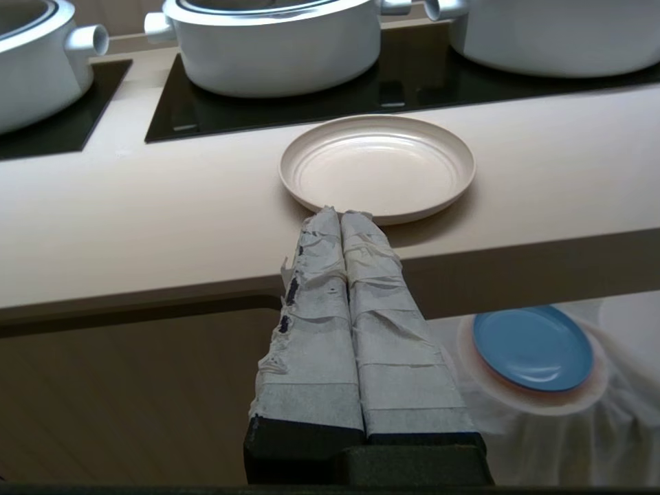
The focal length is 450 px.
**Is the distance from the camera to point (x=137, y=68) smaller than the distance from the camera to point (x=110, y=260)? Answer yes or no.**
no

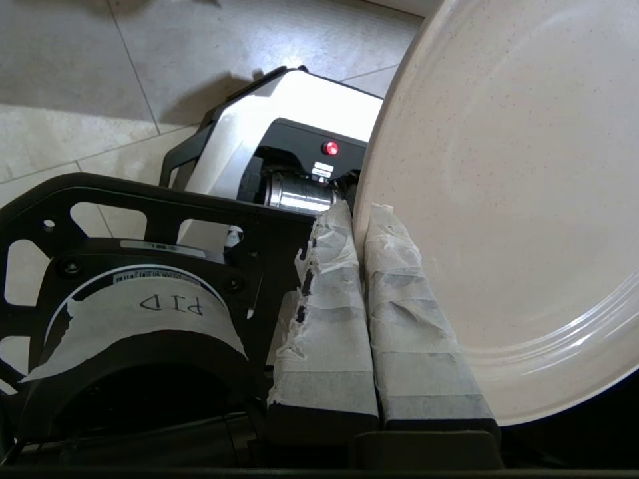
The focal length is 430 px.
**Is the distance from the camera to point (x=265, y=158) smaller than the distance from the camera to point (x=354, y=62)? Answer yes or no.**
yes

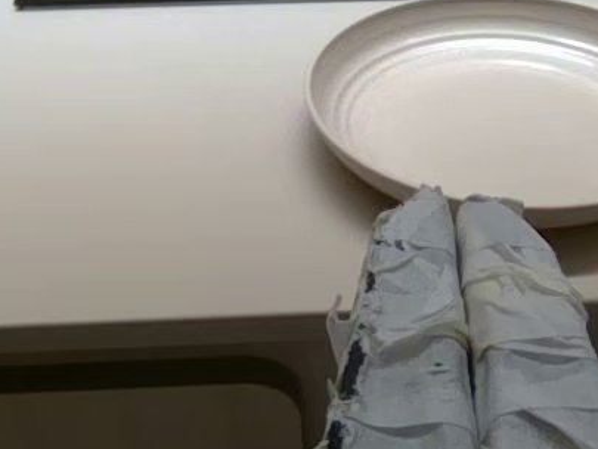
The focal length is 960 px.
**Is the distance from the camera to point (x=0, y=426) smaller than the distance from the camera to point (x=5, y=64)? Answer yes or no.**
yes

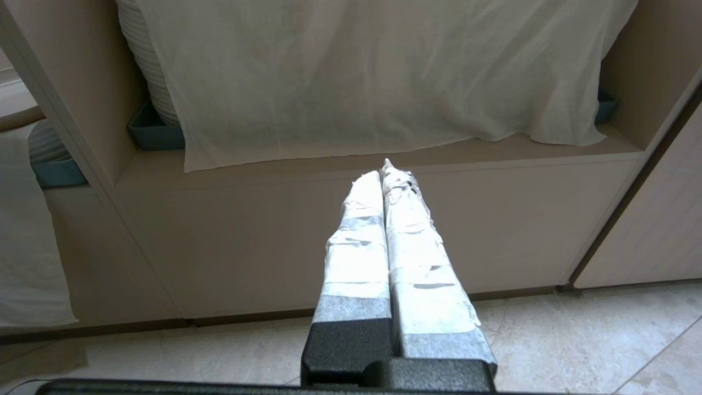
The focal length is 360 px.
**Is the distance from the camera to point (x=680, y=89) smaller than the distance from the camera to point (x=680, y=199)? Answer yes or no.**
yes

